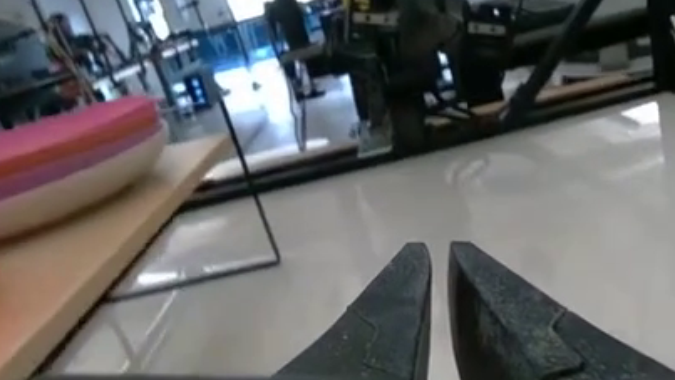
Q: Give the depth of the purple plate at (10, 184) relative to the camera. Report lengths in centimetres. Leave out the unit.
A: 34
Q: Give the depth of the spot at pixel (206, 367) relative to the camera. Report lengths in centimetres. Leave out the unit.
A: 44
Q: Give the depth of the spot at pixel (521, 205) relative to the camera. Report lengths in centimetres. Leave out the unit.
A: 52
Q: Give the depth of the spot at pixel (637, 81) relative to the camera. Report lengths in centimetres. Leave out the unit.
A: 72
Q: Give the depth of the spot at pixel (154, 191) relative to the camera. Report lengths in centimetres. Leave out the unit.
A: 40
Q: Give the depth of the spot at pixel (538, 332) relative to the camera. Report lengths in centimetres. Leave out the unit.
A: 7
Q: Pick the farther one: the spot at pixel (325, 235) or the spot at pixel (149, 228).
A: spot at pixel (325, 235)
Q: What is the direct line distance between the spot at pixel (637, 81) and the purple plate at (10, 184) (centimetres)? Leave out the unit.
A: 74
